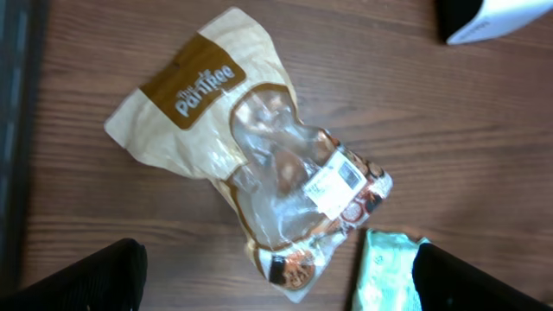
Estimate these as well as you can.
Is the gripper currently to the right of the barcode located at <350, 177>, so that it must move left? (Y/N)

N

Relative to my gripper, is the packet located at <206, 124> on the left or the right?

Left

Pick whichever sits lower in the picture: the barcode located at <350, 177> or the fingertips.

The fingertips

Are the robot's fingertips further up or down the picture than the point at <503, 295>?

Up

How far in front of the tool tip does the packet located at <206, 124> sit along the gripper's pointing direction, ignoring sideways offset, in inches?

4.9 in

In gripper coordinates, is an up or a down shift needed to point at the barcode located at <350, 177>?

Down

